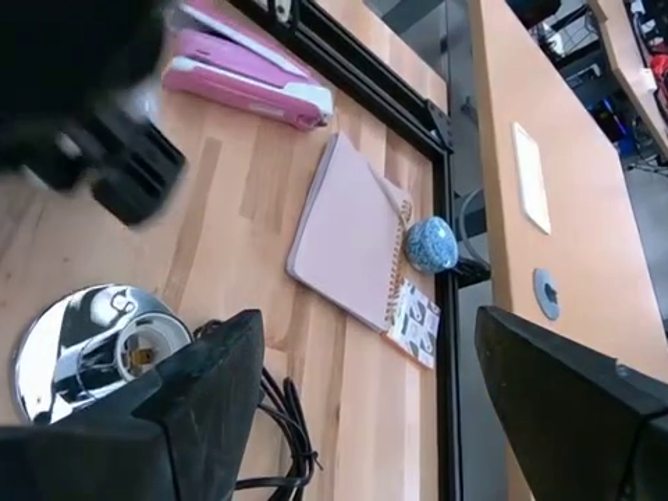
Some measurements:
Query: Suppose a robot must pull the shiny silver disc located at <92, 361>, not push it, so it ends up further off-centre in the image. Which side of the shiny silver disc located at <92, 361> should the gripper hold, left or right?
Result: left
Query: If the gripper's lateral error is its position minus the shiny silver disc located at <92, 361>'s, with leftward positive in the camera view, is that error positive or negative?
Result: negative
